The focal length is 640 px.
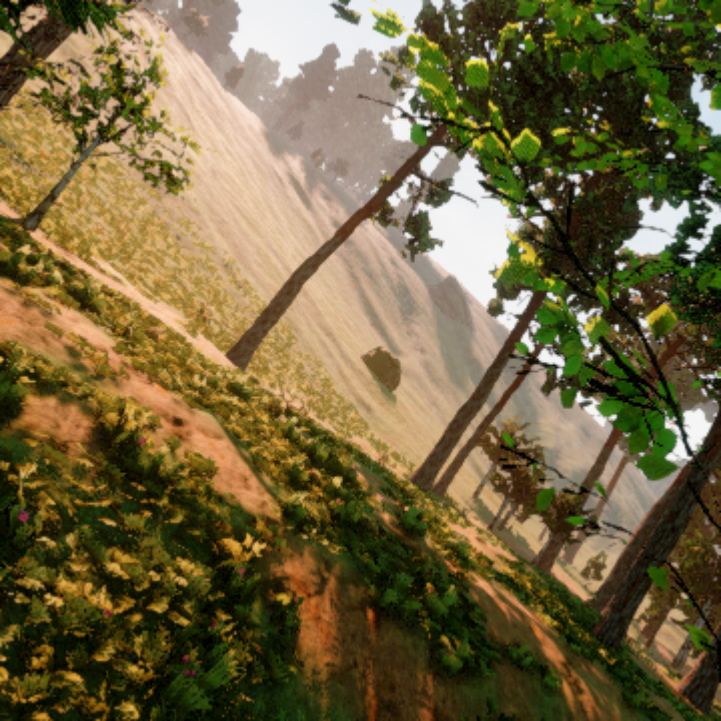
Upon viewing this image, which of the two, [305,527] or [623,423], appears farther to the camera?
[305,527]

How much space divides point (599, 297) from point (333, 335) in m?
46.8

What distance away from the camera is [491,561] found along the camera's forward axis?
15188mm

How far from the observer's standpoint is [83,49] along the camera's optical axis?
48845mm

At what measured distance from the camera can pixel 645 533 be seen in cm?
3066

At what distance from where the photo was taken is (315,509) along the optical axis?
10.3m

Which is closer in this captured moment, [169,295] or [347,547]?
[347,547]

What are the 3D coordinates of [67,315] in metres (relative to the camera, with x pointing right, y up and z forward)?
(-4.43, 0.67, 10.95)

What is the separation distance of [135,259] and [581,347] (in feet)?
82.6

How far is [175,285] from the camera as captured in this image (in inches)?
1154

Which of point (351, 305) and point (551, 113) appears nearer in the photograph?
point (551, 113)

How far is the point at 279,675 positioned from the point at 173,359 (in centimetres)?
736

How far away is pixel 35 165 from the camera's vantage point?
26.3 meters

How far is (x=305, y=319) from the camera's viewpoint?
46.4 meters

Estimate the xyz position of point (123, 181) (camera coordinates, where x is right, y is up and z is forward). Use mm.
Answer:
(-11323, 8762, 34564)

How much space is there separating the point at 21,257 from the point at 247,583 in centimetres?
643

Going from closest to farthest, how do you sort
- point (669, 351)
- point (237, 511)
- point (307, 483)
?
point (237, 511)
point (307, 483)
point (669, 351)

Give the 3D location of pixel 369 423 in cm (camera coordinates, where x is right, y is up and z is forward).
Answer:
(85, -417, 4195)

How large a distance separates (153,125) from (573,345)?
46.5 feet

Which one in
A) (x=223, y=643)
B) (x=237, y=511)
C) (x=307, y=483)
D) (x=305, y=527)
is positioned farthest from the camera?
(x=307, y=483)

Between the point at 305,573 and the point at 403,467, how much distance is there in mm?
28587

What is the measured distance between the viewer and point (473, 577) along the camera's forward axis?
42.4ft

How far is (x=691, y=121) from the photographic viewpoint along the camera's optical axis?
24746mm
